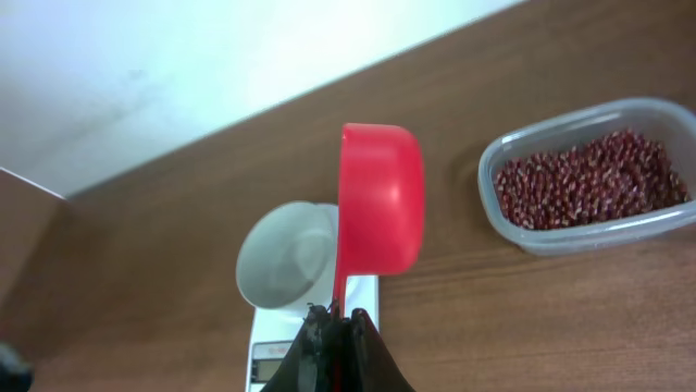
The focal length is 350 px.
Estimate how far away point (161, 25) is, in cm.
57.1
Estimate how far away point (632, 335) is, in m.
0.27
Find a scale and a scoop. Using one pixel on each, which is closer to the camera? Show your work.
Scale: pixel (276, 326), depth ≈ 39.6 cm
Scoop: pixel (381, 173), depth ≈ 9.6 cm
Comparison: 9.6 < 39.6
Answer: scoop
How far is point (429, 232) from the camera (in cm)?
40.0
